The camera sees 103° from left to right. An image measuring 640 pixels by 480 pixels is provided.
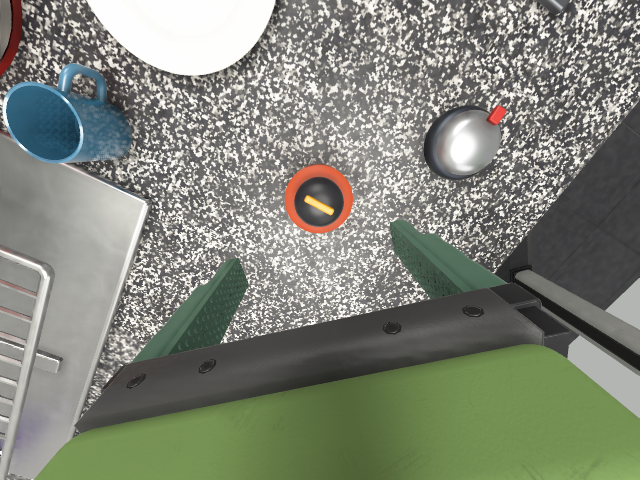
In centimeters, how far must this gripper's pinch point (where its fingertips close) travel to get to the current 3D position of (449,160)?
30.3

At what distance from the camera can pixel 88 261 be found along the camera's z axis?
449 mm

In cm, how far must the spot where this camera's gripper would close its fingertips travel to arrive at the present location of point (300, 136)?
28.2

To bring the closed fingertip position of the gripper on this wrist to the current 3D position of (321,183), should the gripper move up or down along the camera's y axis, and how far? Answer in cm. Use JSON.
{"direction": "up", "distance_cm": 8.9}

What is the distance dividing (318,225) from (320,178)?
0.07m

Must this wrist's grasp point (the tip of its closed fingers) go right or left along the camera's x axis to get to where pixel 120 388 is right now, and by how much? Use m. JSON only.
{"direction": "left", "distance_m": 0.051}

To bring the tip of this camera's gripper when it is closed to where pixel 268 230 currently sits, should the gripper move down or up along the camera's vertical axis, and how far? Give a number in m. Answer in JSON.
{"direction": "up", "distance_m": 0.028}

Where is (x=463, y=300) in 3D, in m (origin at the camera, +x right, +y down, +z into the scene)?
(0.039, 0.016, 0.069)

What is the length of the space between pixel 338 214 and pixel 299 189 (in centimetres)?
6.6

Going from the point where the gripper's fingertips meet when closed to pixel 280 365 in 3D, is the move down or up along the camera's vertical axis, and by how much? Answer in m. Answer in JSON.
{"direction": "down", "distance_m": 0.020}

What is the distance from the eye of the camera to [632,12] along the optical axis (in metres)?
0.36

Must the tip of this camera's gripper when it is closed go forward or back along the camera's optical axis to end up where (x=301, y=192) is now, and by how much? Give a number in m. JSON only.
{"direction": "forward", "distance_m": 0.168}

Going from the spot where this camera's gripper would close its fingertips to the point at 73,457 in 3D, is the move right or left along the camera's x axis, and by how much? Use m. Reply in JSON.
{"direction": "left", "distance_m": 0.048}

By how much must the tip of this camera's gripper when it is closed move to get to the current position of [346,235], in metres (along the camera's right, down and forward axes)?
(0.051, -0.019, 0.274)

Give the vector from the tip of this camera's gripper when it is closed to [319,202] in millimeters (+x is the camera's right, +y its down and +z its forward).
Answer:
(2, -62, 162)

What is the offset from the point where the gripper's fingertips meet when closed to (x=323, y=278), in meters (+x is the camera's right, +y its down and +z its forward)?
(0.009, 0.063, 0.301)

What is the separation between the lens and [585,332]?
91.8 centimetres

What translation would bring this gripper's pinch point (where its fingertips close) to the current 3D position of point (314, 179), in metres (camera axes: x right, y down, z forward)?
(-0.005, -0.095, 0.168)

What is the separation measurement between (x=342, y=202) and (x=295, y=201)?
2.65 inches

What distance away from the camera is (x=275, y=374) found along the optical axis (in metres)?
0.06
